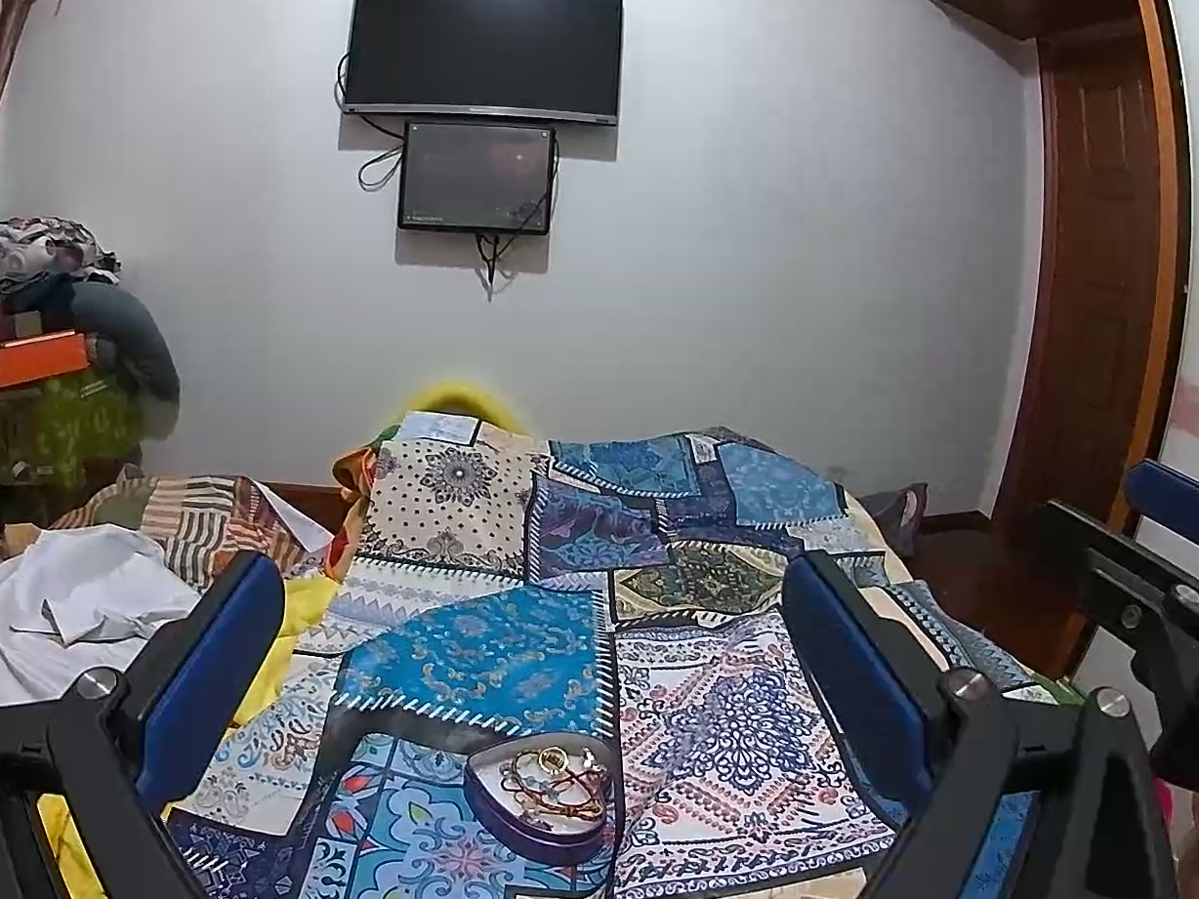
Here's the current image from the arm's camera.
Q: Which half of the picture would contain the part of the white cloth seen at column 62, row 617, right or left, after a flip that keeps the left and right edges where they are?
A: Left.
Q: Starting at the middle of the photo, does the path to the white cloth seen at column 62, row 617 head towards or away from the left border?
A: Towards.
